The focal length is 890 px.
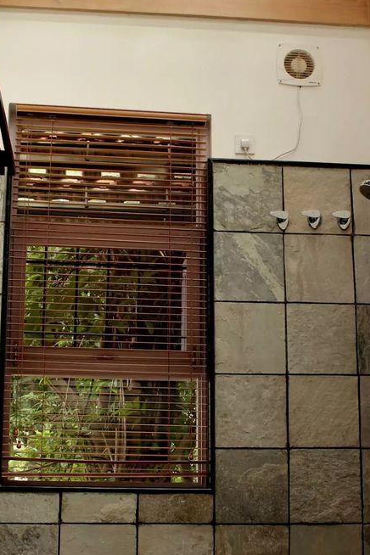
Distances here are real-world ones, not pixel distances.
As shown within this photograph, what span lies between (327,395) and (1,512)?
1299mm

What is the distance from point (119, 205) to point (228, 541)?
1384 millimetres

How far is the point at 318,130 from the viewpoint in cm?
371

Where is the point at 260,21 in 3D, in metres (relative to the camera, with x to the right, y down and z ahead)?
(0.32, -1.08, 3.80)

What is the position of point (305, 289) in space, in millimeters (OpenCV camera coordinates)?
(481, 49, 3516)

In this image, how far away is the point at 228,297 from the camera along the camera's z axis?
137 inches

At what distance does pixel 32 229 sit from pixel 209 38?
1.10m

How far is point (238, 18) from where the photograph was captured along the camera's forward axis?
3775mm

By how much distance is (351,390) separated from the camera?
3441mm

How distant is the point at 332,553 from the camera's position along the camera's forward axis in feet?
10.8

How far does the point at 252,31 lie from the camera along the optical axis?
379 cm

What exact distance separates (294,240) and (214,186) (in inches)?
15.3

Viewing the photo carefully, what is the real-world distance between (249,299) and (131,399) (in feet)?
1.98

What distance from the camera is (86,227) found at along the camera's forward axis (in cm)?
357

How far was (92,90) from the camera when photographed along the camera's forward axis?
3.66 m

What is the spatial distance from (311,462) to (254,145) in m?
1.30

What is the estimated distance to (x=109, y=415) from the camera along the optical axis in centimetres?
338

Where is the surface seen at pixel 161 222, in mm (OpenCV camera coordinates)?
(-94, -220, 3588)
